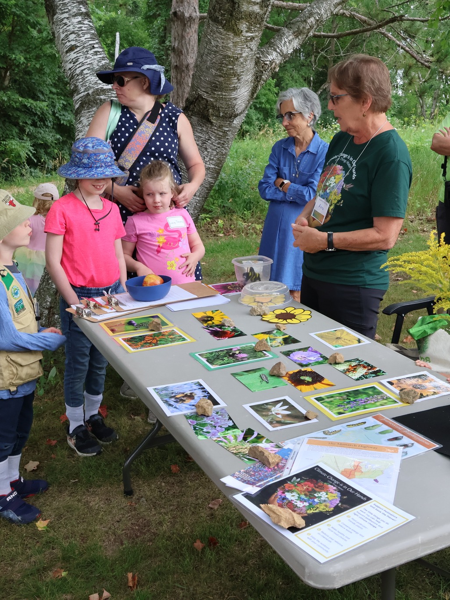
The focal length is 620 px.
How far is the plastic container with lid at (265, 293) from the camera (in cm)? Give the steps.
Opposite edges: (240, 297), (291, 298)
Actual span ≈ 24.9 cm
Span in the image = √((291 − 240)² + (298 − 297)²) = 51 px
Distance from the camera = focal length × actual span / span in the image = 620 × 24.9 / 51 = 302.7 cm
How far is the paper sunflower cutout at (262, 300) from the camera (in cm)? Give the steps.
Opposite edges: (239, 300), (285, 301)
Actual span ≈ 22.3 cm
Span in the image = √((285 − 239)² + (301 − 300)²) = 46 px
Distance from the camera = focal length × actual span / span in the image = 620 × 22.3 / 46 = 300.6 cm
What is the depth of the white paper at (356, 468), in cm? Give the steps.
Opposite edges: (298, 446), (397, 476)
Actual span ≈ 27.5 cm
Span in the image = √((397 − 298)² + (476 − 446)²) = 103 px
Distance from the camera = focal length × actual span / span in the image = 620 × 27.5 / 103 = 165.5 cm
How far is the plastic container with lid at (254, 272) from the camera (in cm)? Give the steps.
Opposite edges: (231, 261), (272, 261)
Actual span ≈ 21.6 cm
Span in the image = 272 − 231 = 41 px
Distance from the camera = focal length × actual span / span in the image = 620 × 21.6 / 41 = 326.6 cm
